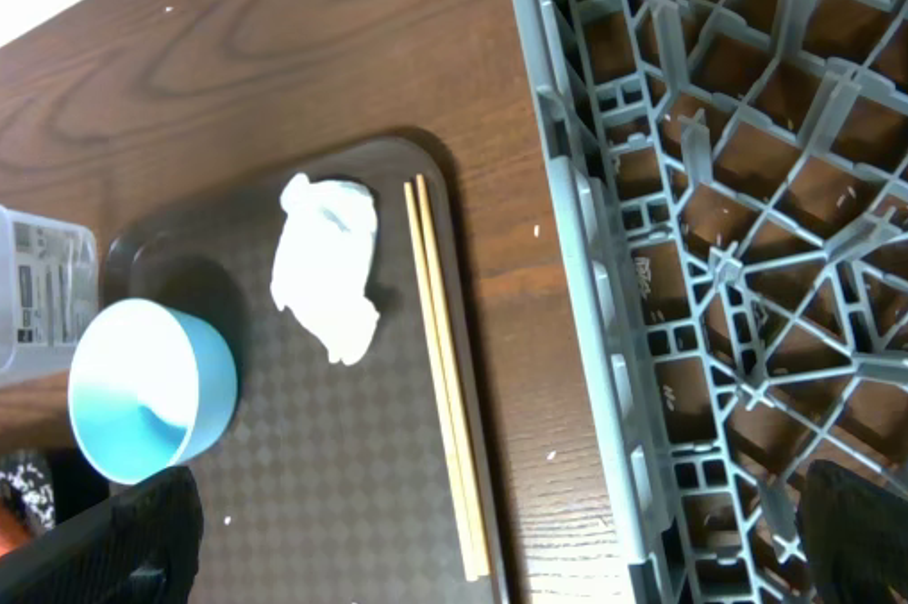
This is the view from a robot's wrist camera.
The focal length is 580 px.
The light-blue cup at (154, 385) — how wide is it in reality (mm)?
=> About 120 mm.
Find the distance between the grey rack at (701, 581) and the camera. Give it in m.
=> About 0.28 m.
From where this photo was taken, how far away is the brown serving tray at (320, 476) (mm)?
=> About 376 mm.
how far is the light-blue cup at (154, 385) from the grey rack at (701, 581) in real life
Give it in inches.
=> About 15 in.
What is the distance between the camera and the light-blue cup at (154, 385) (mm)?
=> About 425 mm.
